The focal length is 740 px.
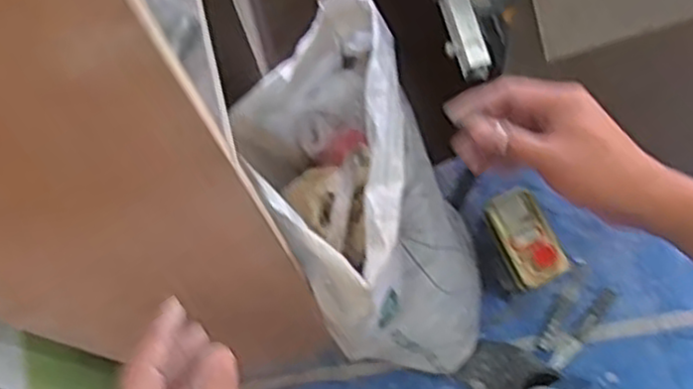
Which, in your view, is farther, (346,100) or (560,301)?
(560,301)

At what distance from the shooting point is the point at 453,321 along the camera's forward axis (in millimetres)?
1295

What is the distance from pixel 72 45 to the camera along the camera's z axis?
41.6 cm

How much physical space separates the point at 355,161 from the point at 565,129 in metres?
0.610

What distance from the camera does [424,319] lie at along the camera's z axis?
1221 mm

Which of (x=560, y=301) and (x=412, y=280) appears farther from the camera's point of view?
(x=560, y=301)

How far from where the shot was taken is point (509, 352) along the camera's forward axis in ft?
4.761

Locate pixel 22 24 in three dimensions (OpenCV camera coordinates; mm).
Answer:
(-171, -90, 392)

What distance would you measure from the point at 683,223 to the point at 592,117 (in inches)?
3.64

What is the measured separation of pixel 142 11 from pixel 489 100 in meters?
0.258

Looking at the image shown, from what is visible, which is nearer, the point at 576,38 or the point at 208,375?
the point at 208,375

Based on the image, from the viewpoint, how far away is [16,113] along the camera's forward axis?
0.471 meters

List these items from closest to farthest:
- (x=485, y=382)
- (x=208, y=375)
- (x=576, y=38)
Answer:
(x=208, y=375) < (x=576, y=38) < (x=485, y=382)

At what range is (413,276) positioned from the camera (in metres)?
1.165

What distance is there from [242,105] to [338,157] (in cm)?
21.2

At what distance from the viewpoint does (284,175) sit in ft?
3.921

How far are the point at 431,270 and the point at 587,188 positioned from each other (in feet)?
2.284

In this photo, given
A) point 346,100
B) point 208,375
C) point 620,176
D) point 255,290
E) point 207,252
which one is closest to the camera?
point 208,375

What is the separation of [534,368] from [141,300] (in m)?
0.831

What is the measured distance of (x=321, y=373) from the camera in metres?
1.482

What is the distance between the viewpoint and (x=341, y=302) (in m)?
1.013

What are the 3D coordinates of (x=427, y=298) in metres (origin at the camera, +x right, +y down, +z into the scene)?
(0.131, 0.168, 1.202)

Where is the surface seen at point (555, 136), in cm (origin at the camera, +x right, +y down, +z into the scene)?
(14.6, -4.1, 51.4)
